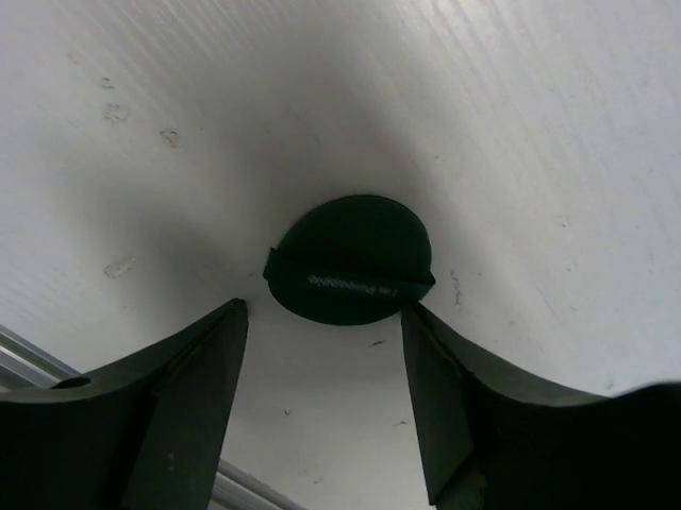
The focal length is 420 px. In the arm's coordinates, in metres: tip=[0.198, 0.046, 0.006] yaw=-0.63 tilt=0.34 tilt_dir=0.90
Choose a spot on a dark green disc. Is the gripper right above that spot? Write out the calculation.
Dark green disc: at (353, 260)
Going straight down, the gripper lands at: (323, 307)
Offset right in the image ≈ 0.010 m
Offset up in the image ≈ 0.025 m
Image right, in the arm's axes = (cos(yaw), sin(yaw)) = (cos(-0.63), sin(-0.63)) = (0.808, -0.589)
Image up, in the arm's axes = (-sin(yaw), cos(yaw)) = (0.589, 0.808)
Move = offset right × image right + offset up × image up = 0.010 × (0.808, -0.589) + 0.025 × (0.589, 0.808) = (0.023, 0.014) m
Goal = tip + move = (0.198, 0.046) + (0.023, 0.014) = (0.221, 0.060) m
Length of the move = √(0.023² + 0.014²) = 0.027 m
Lined up (within 0.02 m)? 0.027 ≥ 0.02, so no
